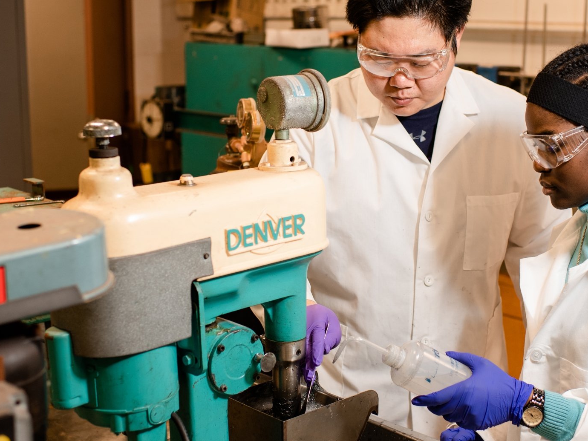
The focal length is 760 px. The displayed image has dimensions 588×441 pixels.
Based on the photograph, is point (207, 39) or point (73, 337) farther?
point (207, 39)

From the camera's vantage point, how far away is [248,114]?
50.3 inches

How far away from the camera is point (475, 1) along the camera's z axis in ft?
12.8

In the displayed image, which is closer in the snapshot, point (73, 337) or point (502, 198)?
point (73, 337)

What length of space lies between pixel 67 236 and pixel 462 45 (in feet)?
12.2

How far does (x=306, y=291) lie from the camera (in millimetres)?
1413

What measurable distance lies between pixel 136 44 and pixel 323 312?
181 inches

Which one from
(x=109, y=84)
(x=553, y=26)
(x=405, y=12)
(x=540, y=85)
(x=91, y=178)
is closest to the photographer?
(x=91, y=178)

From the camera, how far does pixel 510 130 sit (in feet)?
5.64

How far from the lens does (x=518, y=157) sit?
1.70 meters

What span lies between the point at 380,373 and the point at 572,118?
2.57 ft

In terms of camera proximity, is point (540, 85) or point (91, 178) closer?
point (91, 178)

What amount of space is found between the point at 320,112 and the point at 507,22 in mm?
3014

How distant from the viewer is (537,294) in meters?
1.41

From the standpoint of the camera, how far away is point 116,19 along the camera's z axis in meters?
5.65

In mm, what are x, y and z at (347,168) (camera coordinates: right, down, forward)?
(119, -114, 1675)

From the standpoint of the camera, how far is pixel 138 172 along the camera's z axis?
5.00 metres

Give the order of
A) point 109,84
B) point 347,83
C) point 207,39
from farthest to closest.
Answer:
point 109,84 → point 207,39 → point 347,83

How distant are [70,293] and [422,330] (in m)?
1.08

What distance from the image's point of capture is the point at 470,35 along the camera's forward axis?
4.05m

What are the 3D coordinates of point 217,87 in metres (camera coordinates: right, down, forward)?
(-0.43, -0.75, 4.32)

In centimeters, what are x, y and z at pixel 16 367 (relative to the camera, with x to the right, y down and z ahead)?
(-27, 14, 75)

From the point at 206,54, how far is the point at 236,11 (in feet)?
1.37
